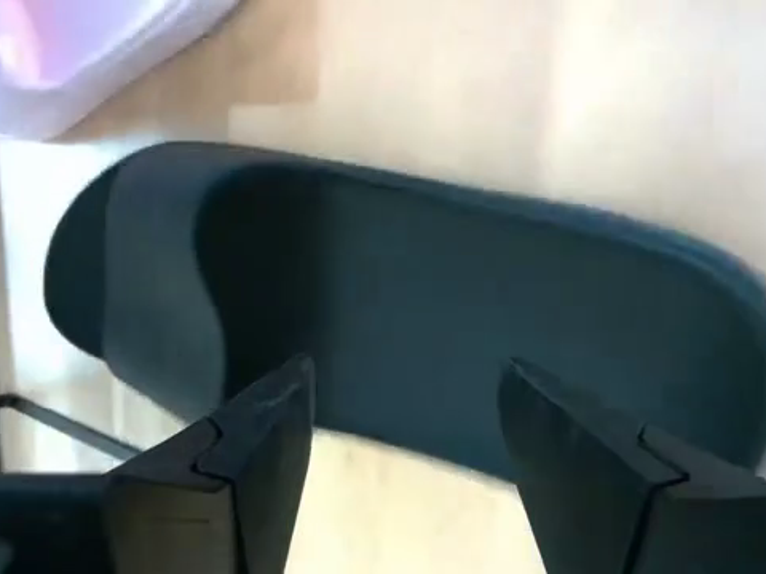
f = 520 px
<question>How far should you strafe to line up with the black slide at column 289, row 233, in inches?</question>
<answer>left: 1.5 inches</answer>
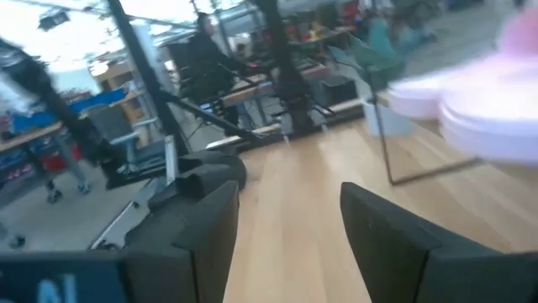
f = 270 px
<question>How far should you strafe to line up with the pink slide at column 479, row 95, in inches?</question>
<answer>right: 5.7 inches</answer>
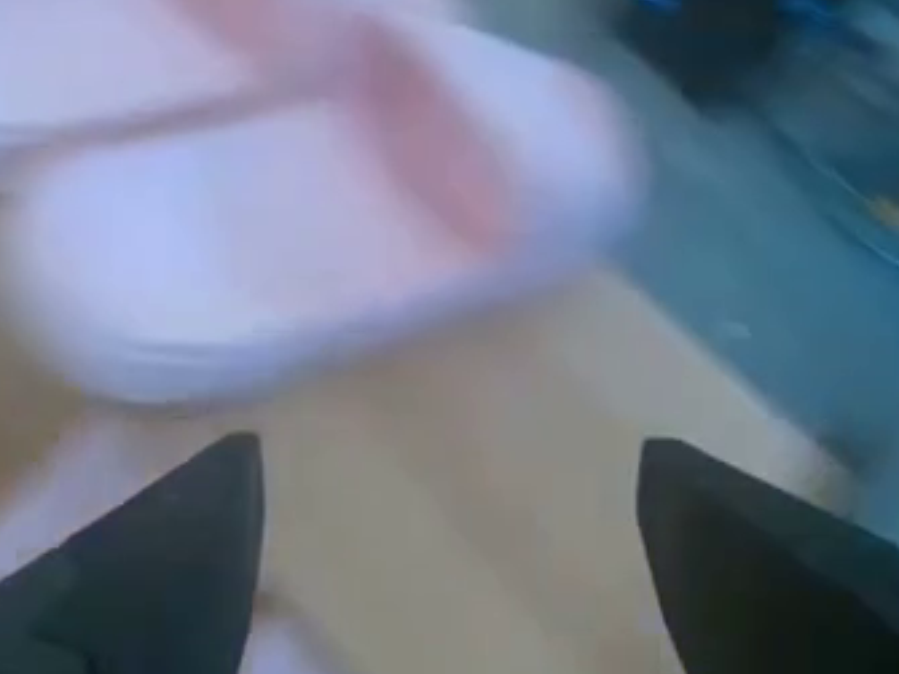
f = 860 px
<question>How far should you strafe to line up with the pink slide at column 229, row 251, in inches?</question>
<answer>left: 2.1 inches</answer>
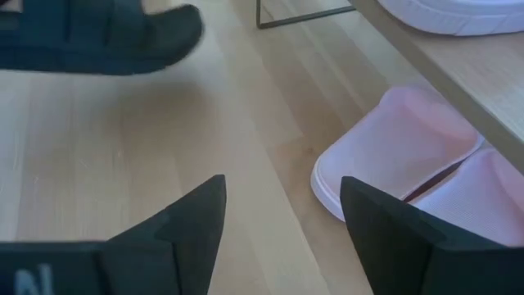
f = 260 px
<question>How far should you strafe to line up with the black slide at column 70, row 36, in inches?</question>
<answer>left: 6.6 inches</answer>
